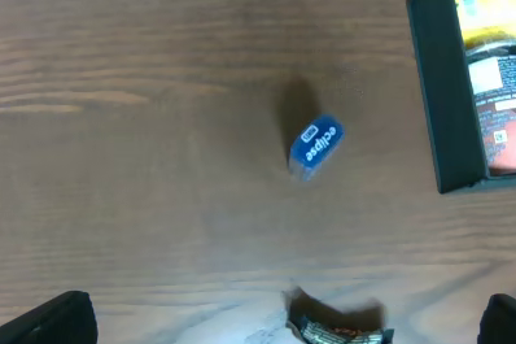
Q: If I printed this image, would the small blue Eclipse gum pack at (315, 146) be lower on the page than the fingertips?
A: No.
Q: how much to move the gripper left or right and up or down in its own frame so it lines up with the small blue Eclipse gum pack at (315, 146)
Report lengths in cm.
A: Shift 2.2 centimeters to the right and 4.2 centimeters down.
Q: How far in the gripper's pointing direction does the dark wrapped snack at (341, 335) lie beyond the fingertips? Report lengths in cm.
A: 15.5 centimeters more.
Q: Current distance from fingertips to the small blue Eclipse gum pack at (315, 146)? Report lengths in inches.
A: It measures 7.8 inches.
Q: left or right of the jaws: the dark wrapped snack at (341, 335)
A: Right, that's it.
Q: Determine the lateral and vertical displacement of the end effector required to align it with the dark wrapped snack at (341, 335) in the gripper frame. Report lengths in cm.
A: Aligning the claw with the dark wrapped snack at (341, 335) in the end effector's frame takes 4.4 centimeters to the right and 17.8 centimeters down.
